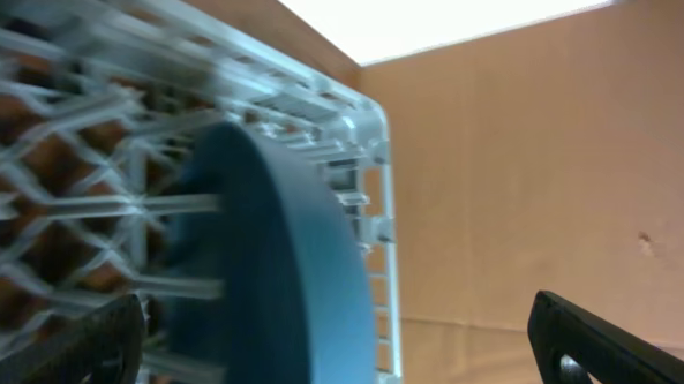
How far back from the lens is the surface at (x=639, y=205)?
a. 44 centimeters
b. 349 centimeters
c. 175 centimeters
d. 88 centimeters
a. 44 centimeters
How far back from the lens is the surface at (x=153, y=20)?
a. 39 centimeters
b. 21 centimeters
b. 21 centimeters
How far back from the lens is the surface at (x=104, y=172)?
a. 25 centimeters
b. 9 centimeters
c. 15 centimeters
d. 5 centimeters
a. 25 centimeters
